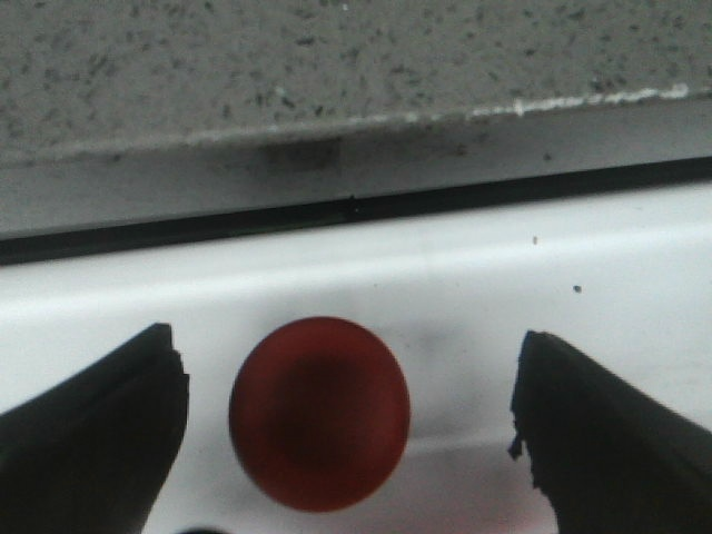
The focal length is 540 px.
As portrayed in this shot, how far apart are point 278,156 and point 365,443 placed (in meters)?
0.07

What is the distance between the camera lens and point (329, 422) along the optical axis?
11.9 cm

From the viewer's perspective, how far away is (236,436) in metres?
0.12

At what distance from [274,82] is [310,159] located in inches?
0.80

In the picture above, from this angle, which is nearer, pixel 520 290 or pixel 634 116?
pixel 634 116

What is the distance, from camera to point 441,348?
0.20 m

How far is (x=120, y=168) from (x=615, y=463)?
0.363 ft

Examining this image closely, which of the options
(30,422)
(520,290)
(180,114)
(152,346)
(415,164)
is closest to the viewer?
(30,422)

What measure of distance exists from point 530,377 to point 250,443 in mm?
60

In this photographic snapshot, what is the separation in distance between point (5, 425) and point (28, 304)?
0.492 feet

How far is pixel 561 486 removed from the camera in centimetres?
9.4

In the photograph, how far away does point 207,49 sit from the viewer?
0.396 ft

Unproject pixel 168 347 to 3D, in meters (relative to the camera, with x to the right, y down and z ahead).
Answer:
(-0.034, 0.019, 0.099)

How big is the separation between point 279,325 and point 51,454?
0.13 meters

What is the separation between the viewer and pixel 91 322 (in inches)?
7.83

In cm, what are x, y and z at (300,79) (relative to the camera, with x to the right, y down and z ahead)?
(-1.2, -3.6, 11.9)

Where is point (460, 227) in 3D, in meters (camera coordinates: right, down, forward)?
(0.040, -0.006, 0.213)

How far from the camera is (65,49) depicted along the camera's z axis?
120 millimetres

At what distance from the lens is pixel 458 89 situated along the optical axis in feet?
0.39

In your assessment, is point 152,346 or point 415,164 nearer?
point 152,346

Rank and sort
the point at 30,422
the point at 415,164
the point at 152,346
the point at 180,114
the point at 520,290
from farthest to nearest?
the point at 520,290 > the point at 415,164 > the point at 180,114 > the point at 152,346 > the point at 30,422

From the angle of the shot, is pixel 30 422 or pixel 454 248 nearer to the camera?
pixel 30 422

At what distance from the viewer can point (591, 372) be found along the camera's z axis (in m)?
0.09
